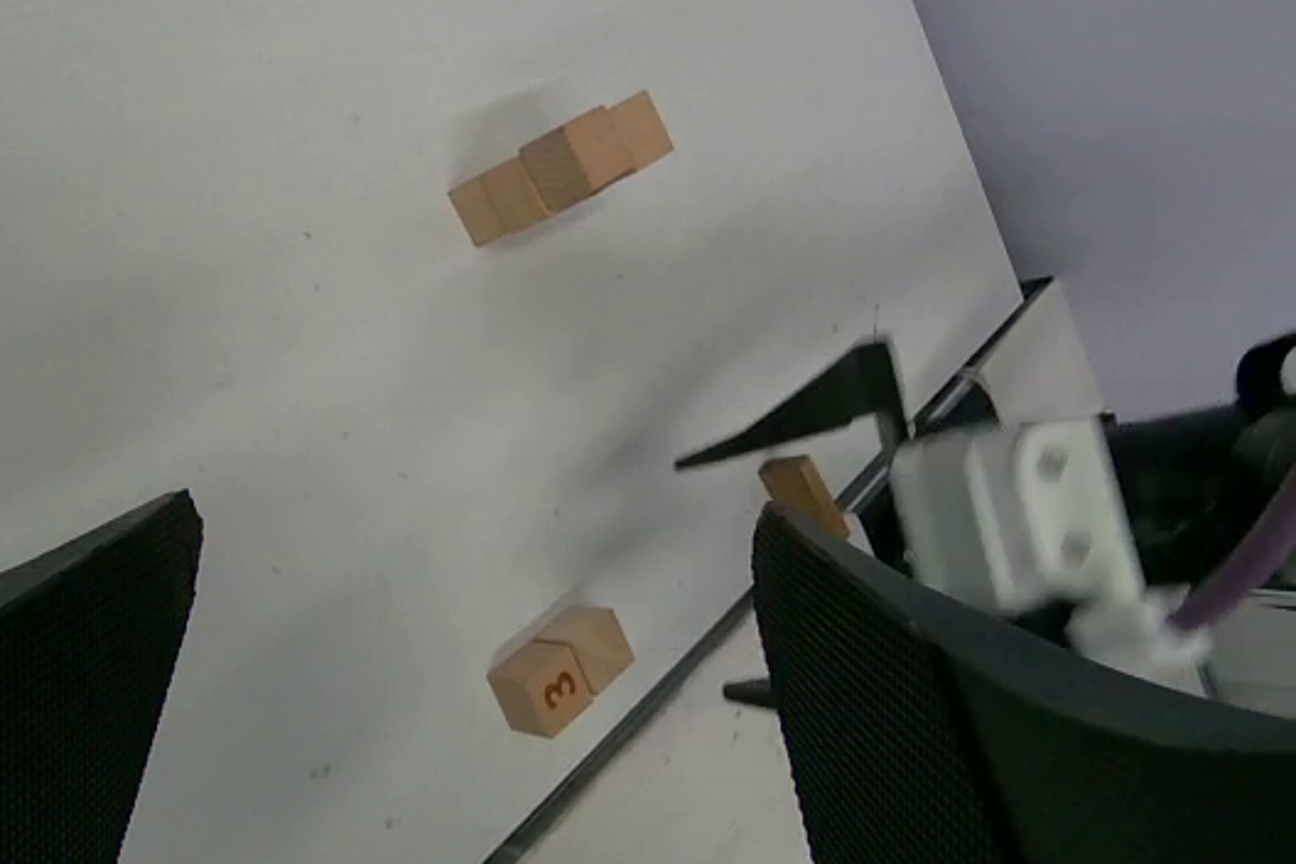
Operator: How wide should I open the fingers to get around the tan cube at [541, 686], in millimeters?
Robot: 40
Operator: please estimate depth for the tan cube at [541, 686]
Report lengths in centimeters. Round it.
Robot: 42
